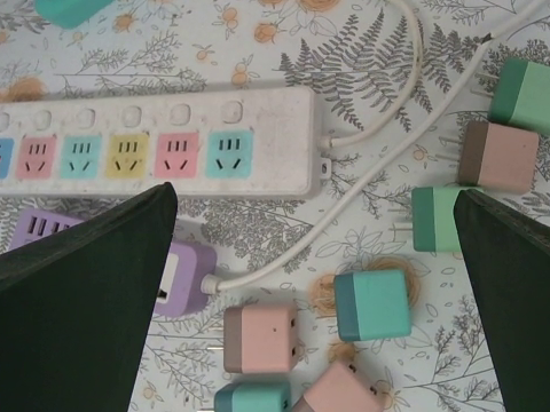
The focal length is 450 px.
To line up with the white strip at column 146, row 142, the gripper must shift left.
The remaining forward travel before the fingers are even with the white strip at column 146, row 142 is 135 mm.
